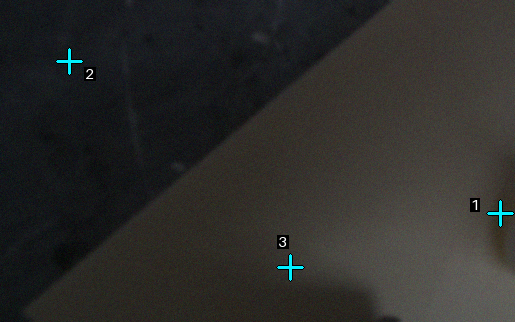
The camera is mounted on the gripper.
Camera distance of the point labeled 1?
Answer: 10.2 centimetres or so.
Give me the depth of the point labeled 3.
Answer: 9.3 centimetres from the camera.
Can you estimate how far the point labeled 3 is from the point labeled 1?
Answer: That's roughly 5.8 centimetres.
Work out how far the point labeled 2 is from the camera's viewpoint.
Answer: It's 8.0 centimetres away.
